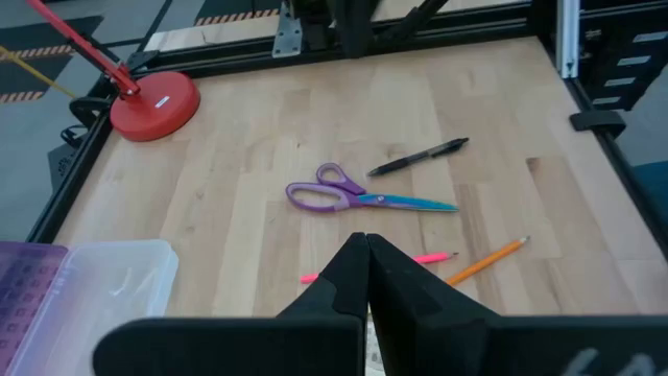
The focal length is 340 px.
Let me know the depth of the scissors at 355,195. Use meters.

0.414

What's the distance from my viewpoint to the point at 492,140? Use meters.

0.442

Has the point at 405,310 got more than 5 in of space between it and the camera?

Nope.

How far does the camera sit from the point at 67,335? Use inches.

14.6

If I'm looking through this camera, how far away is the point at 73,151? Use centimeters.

101.2

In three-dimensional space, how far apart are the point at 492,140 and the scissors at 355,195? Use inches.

7.8

